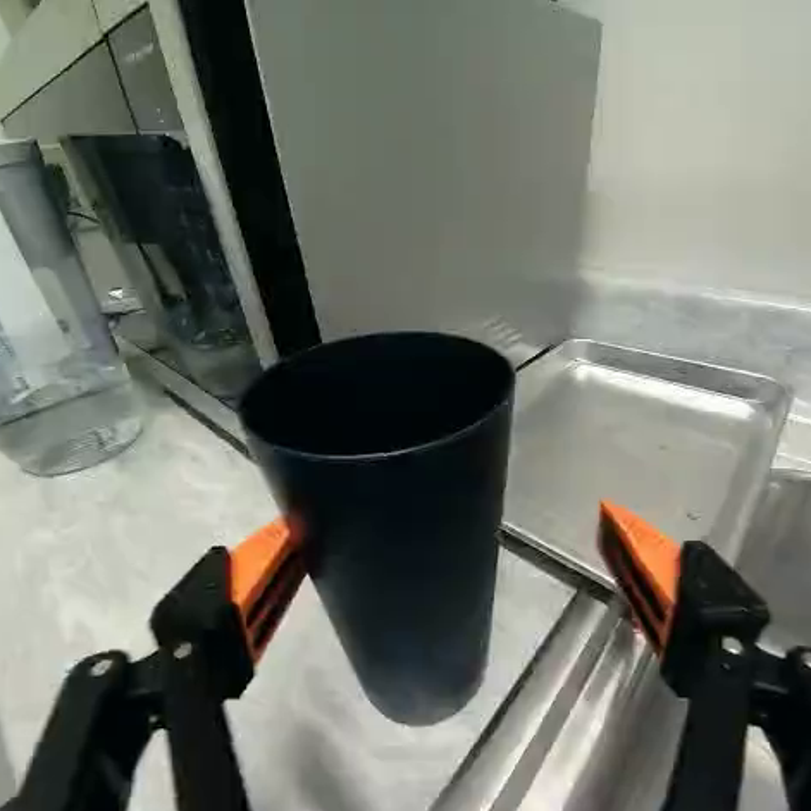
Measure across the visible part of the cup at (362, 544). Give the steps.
Physical size ≈ 13.6 cm
Edges: (351, 660), (384, 333)
Size in the image = sqrt((384 - 351)^2 + (660 - 333)^2) = 329 px
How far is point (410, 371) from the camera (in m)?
0.18
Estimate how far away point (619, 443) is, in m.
0.38
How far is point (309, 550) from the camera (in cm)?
13.2
